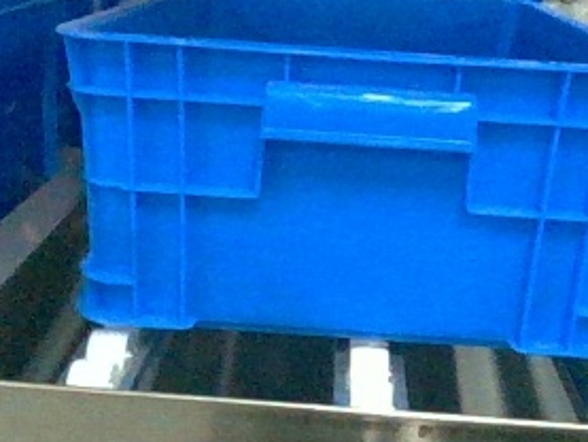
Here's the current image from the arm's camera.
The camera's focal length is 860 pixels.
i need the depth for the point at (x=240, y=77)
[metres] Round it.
0.43 metres
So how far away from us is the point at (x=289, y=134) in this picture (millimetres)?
423 millimetres
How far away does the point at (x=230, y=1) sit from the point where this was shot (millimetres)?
837 millimetres
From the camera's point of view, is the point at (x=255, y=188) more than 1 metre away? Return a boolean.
False
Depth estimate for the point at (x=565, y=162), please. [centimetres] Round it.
44 centimetres
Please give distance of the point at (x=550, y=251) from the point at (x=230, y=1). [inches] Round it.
19 inches
